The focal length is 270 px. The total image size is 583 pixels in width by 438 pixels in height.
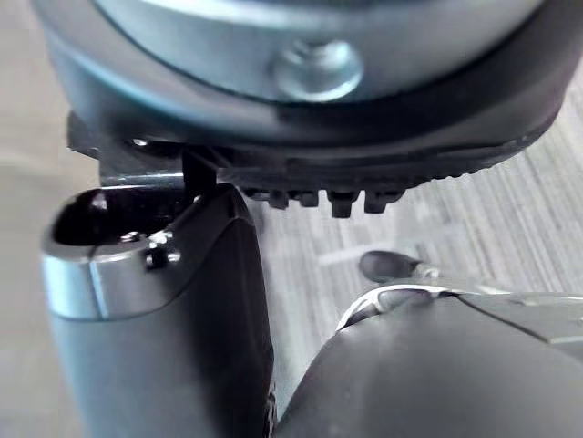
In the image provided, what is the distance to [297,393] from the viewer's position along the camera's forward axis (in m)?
0.115

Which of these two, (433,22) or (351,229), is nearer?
(433,22)

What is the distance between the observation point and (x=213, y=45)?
0.150ft

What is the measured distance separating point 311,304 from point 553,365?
52.9 centimetres

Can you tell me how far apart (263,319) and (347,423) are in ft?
0.165

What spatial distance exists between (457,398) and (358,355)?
55mm

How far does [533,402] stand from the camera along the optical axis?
0.084 m

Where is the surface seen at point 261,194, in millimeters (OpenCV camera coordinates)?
(-11, -9, 87)

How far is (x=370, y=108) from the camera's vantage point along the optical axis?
0.171ft

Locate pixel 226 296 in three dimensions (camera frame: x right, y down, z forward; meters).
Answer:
(-0.015, 0.016, 0.060)

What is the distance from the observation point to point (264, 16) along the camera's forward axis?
4.3 centimetres

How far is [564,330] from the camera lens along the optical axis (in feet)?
0.409

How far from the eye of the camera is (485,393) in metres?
0.090

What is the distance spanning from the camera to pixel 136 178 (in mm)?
55

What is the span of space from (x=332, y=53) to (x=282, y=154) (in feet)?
0.072

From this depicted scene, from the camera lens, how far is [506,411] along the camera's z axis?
8.4cm

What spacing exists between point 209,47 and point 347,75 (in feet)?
0.080

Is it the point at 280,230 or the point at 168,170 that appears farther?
the point at 280,230

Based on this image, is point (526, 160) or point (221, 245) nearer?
point (221, 245)

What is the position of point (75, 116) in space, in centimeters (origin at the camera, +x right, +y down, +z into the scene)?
(-5.1, -2.4, 6.2)
